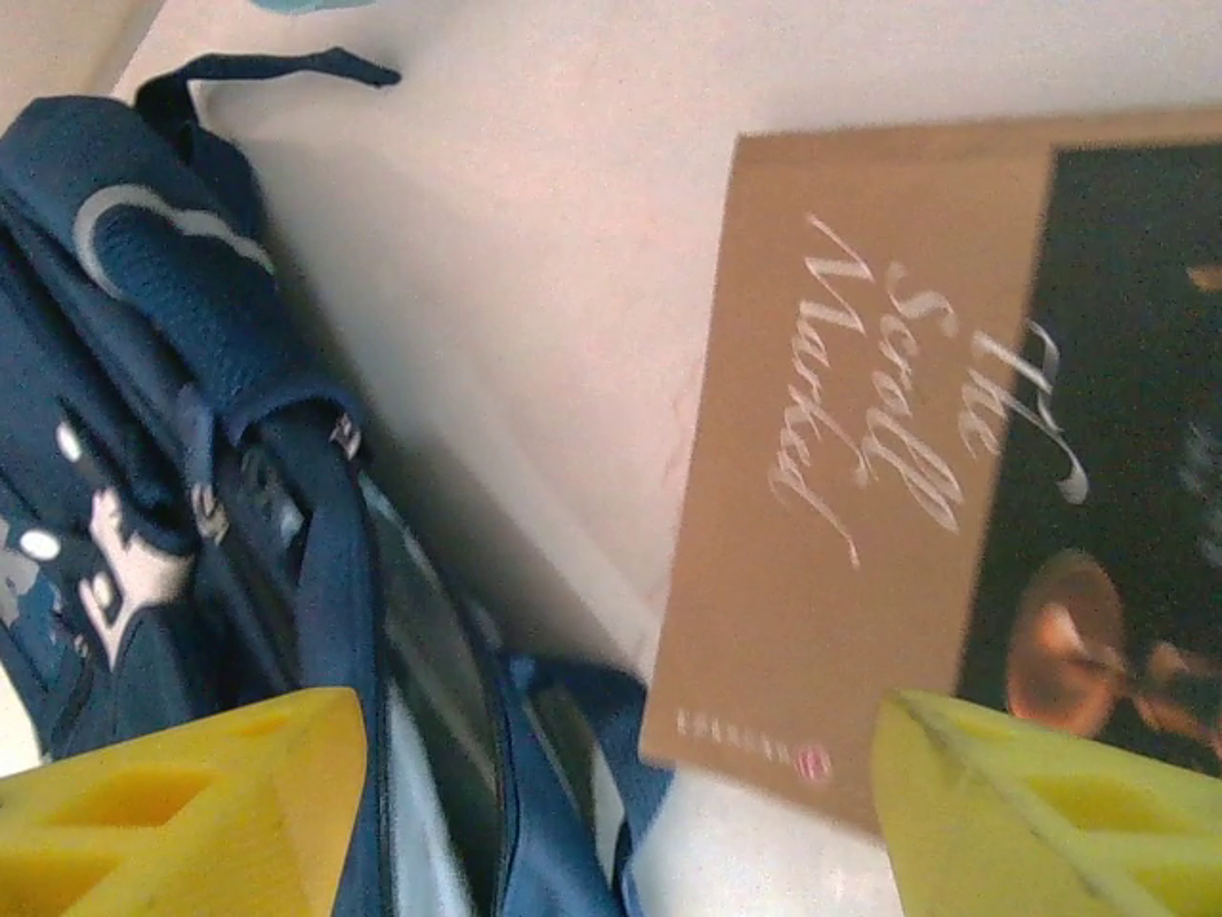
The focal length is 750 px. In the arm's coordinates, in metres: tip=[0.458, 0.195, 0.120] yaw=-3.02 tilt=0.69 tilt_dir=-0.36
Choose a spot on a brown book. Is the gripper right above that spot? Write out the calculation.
Brown book: at (860, 440)
Where the gripper would land: (844, 566)
Gap right in the picture ≈ 0.001 m
Gap up in the picture ≈ 0.026 m
Picture right, in the arm's axes = (cos(yaw), sin(yaw)) = (cos(-3.02), sin(-3.02)) = (-0.993, -0.121)
Picture up, in the arm's axes = (-sin(yaw), cos(yaw)) = (0.121, -0.993)
Move = gap right × picture right + gap up × picture up = 0.001 × (-0.993, -0.121) + 0.026 × (0.121, -0.993) = (0.002, -0.026) m
Goal = tip + move = (0.458, 0.195) + (0.002, -0.026) = (0.460, 0.169) m
Distance to move = √(0.002² + (-0.026)²) = 0.026 m
Lined up (within 0.02 m)? 0.026 ≥ 0.02, so no
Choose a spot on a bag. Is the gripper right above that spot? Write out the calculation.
Bag: at (191, 478)
Where the gripper would land: (844, 566)
Gap right in the picture ≈ -0.178 m
Gap up in the picture ≈ 0.005 m
Picture right, in the arm's axes = (cos(yaw), sin(yaw)) = (cos(-3.02), sin(-3.02)) = (-0.993, -0.121)
Picture up, in the arm's axes = (-sin(yaw), cos(yaw)) = (0.121, -0.993)
Move = gap right × picture right + gap up × picture up = -0.178 × (-0.993, -0.121) + 0.005 × (0.121, -0.993) = (0.177, 0.017) m
Goal = tip + move = (0.458, 0.195) + (0.177, 0.017) = (0.635, 0.212) m
Distance to move = √(0.177² + 0.017²) = 0.178 m
Lined up (within 0.02 m)? 0.178 ≥ 0.02, so no
